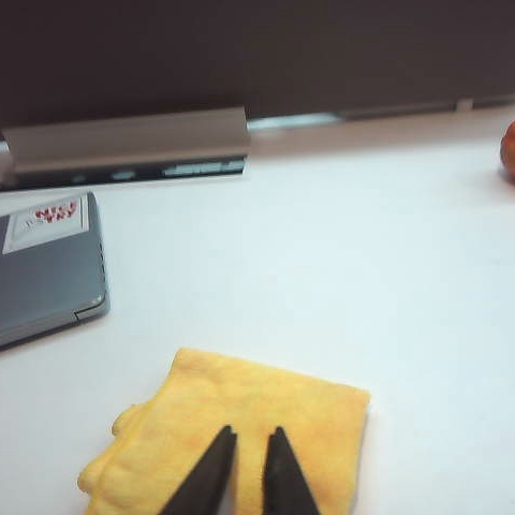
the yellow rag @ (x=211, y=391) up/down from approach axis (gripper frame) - 18 centimetres down.
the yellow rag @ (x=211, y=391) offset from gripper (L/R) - 6 centimetres to the left.
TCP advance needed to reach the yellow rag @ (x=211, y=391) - 18 centimetres.
